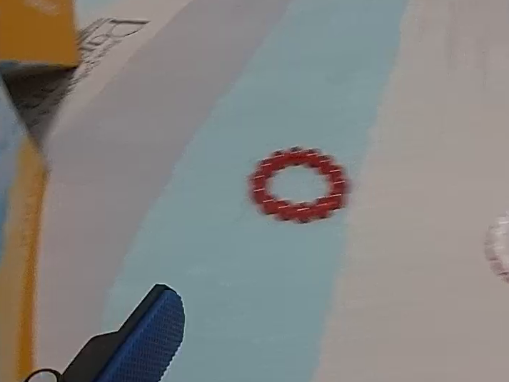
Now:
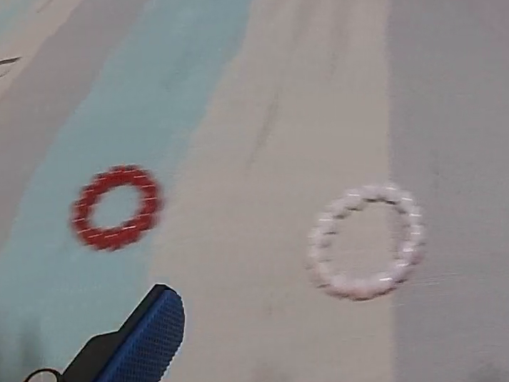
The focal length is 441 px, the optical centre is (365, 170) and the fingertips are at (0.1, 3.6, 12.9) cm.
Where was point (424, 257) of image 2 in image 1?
out of view
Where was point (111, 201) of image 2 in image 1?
[293, 178]
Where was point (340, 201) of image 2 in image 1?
out of view
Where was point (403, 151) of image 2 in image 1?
out of view
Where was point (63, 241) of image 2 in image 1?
[242, 208]
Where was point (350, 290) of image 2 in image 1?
out of view
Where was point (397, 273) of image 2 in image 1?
out of view
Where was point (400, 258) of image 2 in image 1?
out of view
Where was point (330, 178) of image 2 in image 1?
[497, 190]
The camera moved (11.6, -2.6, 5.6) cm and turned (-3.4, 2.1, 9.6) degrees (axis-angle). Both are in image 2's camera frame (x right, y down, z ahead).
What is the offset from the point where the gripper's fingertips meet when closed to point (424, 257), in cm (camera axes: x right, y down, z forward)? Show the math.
In image 1: out of view, so can't triangulate
Depth by eye ≈ 24.7 cm
Right of the camera = (x − centre x) × depth / focal length = (424 − 365) × 24.7 / 441 = 3.3 cm
Down from the camera = (y − centre y) × depth / focal length = (257 − 170) × 24.7 / 441 = 4.9 cm
From the fingertips = (right, down, depth) − fingertips = (3.3, 4.9, 24.7) − (0.1, 3.6, 12.9) = (3.2, 1.3, 11.8) cm
If I closed now, would that point be between the fingertips? no
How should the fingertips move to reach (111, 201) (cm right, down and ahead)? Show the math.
In image 1: (293, 178)
Lens distortion: too large to triangulate
Depth by eye ≈ 28.2 cm
Right of the camera ≈ -18.4 cm
Down from the camera ≈ 2.2 cm
From the fingertips = (right, down, depth) − fingertips = (-18.4, 2.2, 28.2) − (0.1, 3.6, 12.9) = (-18.5, -1.4, 15.3) cm
If I closed now, would that point be between the fingertips? no
